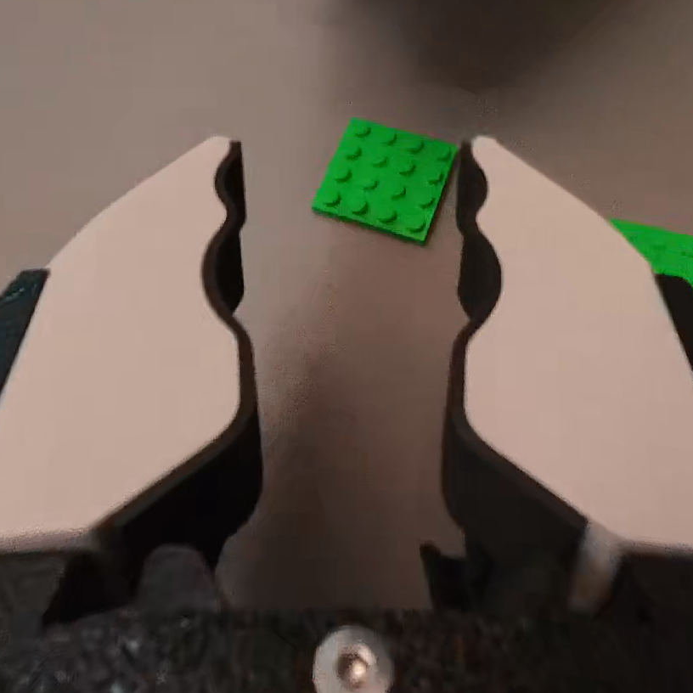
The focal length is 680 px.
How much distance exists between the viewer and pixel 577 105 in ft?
0.63

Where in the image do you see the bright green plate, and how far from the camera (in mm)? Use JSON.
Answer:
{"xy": [385, 180], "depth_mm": 184}

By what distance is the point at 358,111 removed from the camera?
195 mm

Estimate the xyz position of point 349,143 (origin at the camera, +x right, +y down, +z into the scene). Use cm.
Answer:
(0.0, -5.9, 18.6)

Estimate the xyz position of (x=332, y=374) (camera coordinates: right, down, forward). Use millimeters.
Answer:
(-4, 4, 171)

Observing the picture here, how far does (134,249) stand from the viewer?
9.6 centimetres

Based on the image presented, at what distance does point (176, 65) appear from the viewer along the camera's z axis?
0.20 meters

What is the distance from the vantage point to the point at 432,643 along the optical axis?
0.188ft

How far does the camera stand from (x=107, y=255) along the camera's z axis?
95mm

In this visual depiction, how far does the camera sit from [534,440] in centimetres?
7.5

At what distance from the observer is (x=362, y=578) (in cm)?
15.8

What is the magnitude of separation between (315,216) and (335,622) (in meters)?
0.14
